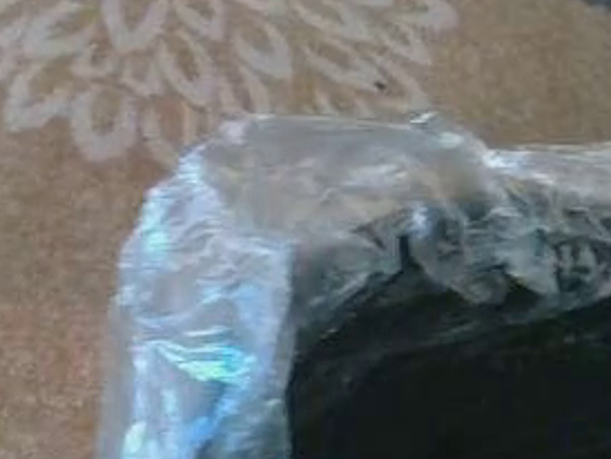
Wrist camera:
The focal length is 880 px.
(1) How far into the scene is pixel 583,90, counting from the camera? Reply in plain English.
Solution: 0.717 meters from the camera.
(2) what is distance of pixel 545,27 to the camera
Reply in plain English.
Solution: I'd say 0.743 meters.
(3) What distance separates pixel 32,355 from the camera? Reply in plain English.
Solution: 0.432 meters, roughly.
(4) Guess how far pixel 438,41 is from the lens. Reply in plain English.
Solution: Somewhere near 0.688 meters.
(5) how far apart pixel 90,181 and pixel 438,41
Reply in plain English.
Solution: Roughly 0.305 meters in a straight line.
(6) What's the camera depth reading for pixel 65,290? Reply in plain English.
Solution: It's roughly 0.460 meters from the lens.
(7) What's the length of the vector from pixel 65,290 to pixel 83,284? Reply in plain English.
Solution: Just about 0.011 meters.
